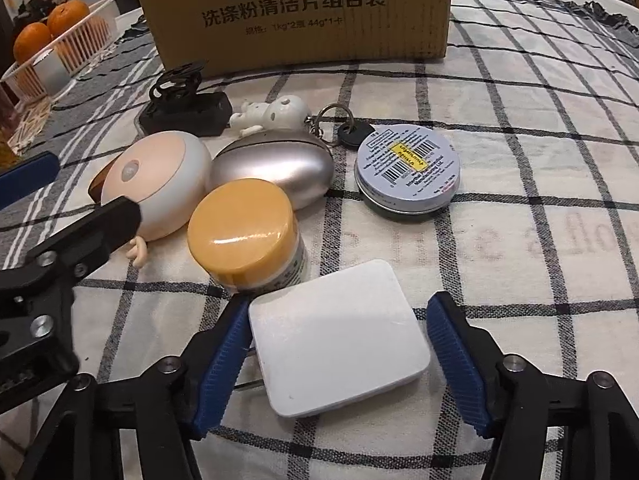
If the camera turned away from the plaid cloth at (598, 234) by mistake, from which edge of the view would the plaid cloth at (598, 234) leave, right or left?
right
If this photo were printed as a transparency, would the plaid cloth at (598, 234) appear on the right or left when viewed face-down?
left
